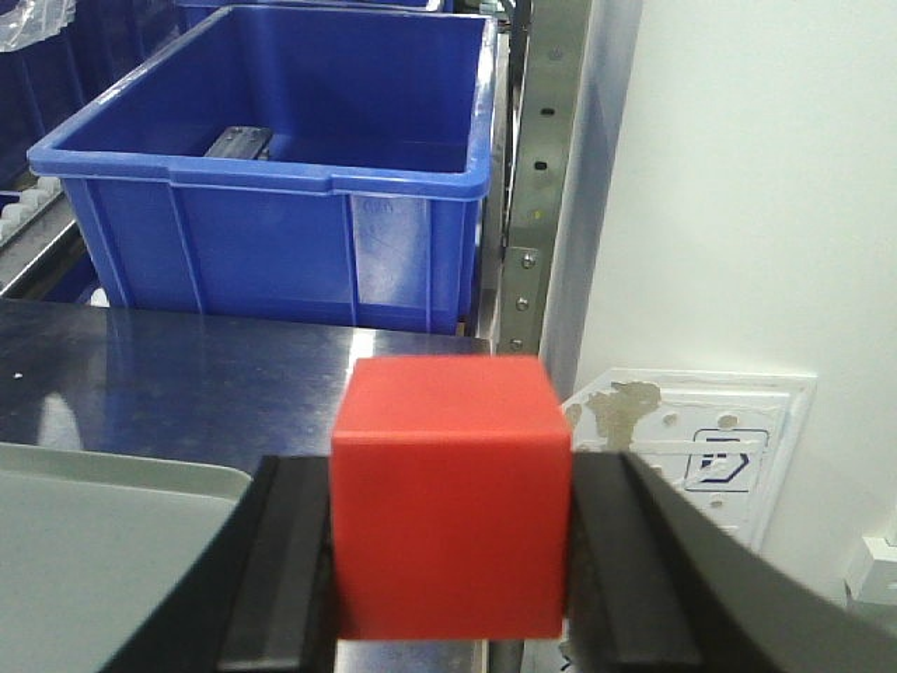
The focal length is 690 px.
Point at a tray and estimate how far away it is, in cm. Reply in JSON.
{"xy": [98, 491], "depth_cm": 40.5}
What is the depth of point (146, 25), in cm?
108.8
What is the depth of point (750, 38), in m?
0.657
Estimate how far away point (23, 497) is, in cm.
39.8
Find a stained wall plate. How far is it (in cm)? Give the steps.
Pixel: (701, 449)
Opposite edges: (577, 391), (788, 464)
Apparent size = √((788 - 577)² + (464 - 391)²) = 223 px
Actual size ≈ 29.4 cm
Distance from the camera = focal length × actual size / apparent size = 690 × 29.4 / 223 = 91.0 cm
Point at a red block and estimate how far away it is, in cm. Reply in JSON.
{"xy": [452, 497], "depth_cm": 10.0}
